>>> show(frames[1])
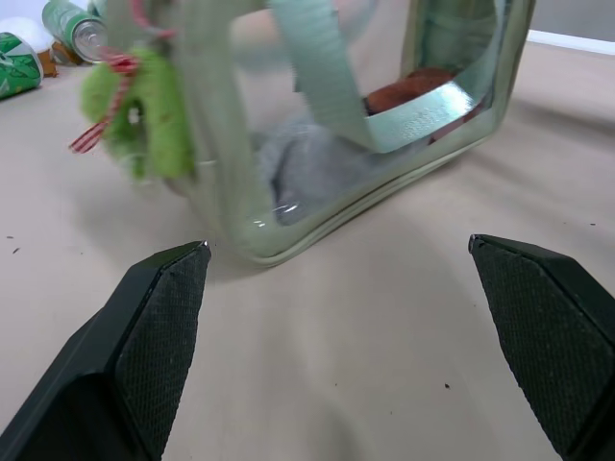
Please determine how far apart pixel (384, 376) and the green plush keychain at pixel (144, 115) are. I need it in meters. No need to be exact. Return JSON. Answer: {"answer_m": 0.16}
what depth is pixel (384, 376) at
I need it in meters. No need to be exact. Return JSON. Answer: {"answer_m": 0.15}
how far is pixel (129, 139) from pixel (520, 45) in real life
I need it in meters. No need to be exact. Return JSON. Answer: {"answer_m": 0.26}
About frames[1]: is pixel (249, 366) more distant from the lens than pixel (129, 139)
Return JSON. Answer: {"answer": false}
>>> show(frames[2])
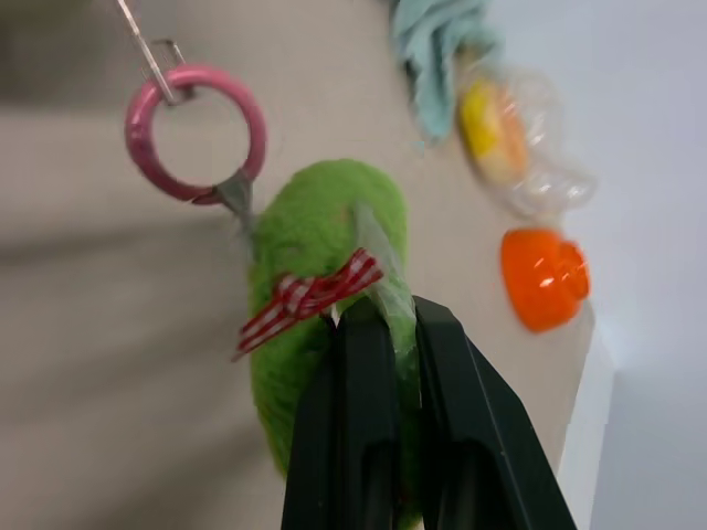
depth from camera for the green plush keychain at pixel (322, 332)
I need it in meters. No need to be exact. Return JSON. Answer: {"answer_m": 0.08}
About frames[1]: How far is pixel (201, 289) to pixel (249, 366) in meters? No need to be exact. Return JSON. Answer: {"answer_m": 0.08}
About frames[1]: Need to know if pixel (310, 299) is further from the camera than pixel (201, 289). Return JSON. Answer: {"answer": true}
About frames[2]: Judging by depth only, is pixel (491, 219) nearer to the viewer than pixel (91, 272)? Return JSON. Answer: {"answer": false}
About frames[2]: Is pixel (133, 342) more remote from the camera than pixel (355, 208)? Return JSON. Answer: {"answer": true}
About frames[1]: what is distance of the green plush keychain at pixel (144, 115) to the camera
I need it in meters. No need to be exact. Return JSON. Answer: {"answer_m": 0.18}
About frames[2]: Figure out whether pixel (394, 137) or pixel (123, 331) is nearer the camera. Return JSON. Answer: {"answer": "pixel (123, 331)"}
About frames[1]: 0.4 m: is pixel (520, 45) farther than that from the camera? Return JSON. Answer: {"answer": false}
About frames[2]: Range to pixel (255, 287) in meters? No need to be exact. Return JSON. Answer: {"answer_m": 0.09}
